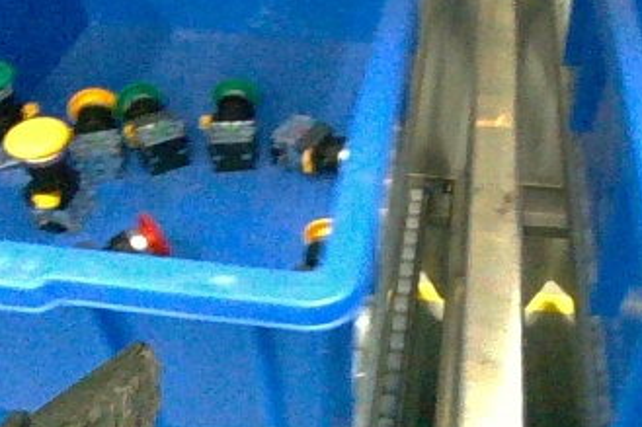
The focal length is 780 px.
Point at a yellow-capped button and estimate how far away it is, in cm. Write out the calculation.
Location: (40, 141)
Endpoints: (2, 141), (71, 141)
Size in pixels = 71 − 2 = 69 px
True size ≈ 4.6 cm
Depth = focal length × true size ÷ size in pixels = 780 × 4.6 ÷ 69 = 52.0 cm
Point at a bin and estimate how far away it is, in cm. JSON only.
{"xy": [75, 268], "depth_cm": 29.7}
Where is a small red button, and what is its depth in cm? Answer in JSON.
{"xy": [149, 232], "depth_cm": 51.2}
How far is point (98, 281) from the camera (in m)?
0.293
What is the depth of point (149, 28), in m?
0.755
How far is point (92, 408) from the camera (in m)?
0.083
